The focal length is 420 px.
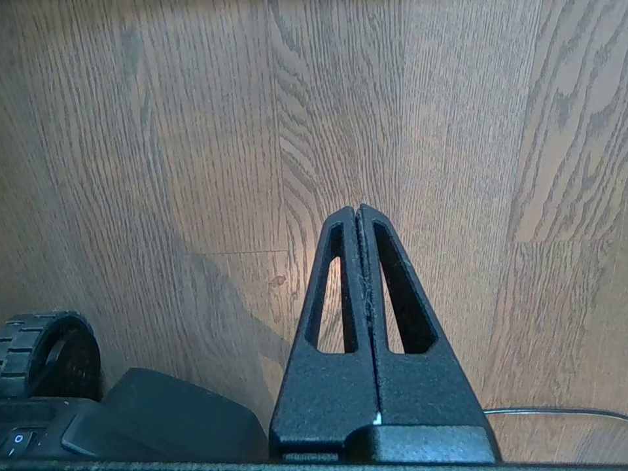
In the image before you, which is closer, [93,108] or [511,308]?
[93,108]

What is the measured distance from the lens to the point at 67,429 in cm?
33.5

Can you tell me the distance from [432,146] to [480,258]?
0.475 feet

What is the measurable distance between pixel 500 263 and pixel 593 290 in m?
0.123

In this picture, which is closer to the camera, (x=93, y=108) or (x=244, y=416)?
(x=93, y=108)

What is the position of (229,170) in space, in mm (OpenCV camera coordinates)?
(-90, -69, 449)

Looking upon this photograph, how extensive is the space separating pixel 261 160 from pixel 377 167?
12.1 cm

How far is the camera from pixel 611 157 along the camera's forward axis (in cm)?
43.1

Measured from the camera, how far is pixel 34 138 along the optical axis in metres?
0.442

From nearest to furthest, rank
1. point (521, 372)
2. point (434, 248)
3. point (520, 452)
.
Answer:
point (434, 248) → point (521, 372) → point (520, 452)

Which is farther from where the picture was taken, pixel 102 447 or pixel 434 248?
pixel 434 248

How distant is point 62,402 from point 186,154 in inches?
10.03

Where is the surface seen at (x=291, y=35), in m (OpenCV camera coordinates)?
(-0.021, -0.187, 0.395)

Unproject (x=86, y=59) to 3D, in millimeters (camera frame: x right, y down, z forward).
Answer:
(-219, -169, 409)

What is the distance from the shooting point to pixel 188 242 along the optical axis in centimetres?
48.4

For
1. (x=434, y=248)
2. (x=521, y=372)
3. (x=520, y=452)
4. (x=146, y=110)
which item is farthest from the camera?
(x=520, y=452)

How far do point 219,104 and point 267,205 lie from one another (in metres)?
0.114

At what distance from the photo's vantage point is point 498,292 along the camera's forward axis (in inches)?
19.45

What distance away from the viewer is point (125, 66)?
1.346 feet

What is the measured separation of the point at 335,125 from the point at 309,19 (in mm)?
100

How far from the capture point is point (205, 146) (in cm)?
43.9

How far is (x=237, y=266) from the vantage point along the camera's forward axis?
1.619ft

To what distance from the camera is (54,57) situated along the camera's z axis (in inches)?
16.09
